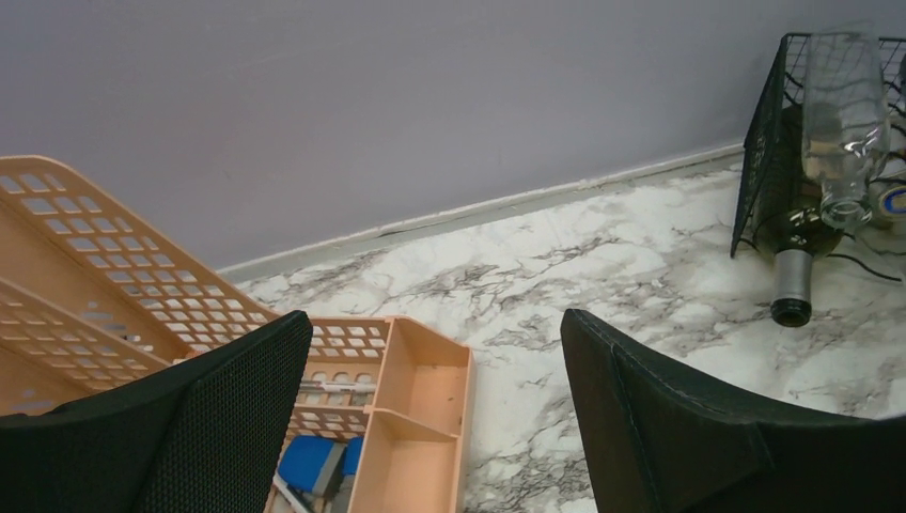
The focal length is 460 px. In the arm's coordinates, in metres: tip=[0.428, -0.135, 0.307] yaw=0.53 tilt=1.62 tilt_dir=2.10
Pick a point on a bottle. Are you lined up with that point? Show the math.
Bottle: pixel (794, 237)
Where the gripper would land if lowered vertically: below the image
Error right in the image ≈ 0.293 m
Error up in the image ≈ 0.214 m
Image right, in the arm's axes = (cos(yaw), sin(yaw)) = (cos(0.53), sin(0.53)) = (0.863, 0.506)
Image up, in the arm's axes = (-sin(yaw), cos(yaw)) = (-0.506, 0.863)
Move = error right × image right + error up × image up = 0.293 × (0.863, 0.506) + 0.214 × (-0.506, 0.863) = (0.145, 0.333) m
Target = tip + move = (0.428, -0.135) + (0.145, 0.333) = (0.573, 0.198) m
Length of the move = √(0.145² + 0.333²) = 0.363 m
Lined up (within 0.02 m)? 0.363 ≥ 0.02, so no
